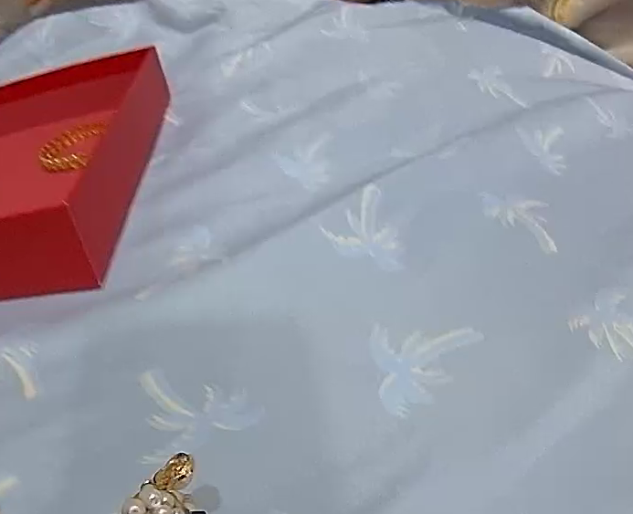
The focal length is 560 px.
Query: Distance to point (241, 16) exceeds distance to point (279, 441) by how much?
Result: 0.302 m.
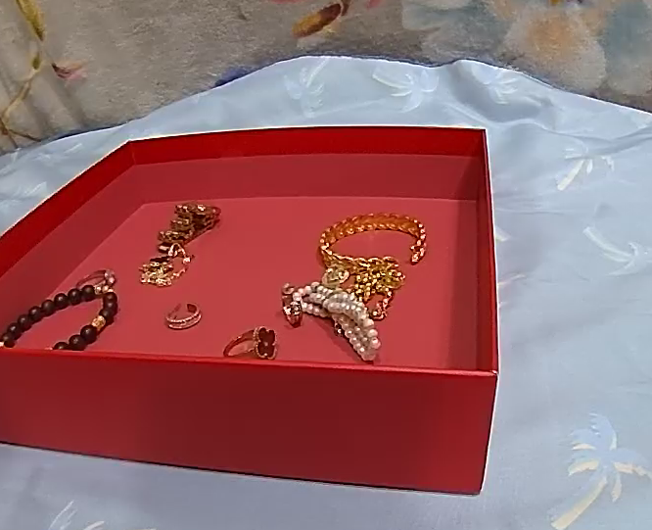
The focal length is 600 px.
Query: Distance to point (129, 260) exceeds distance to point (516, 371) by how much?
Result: 0.118 m.
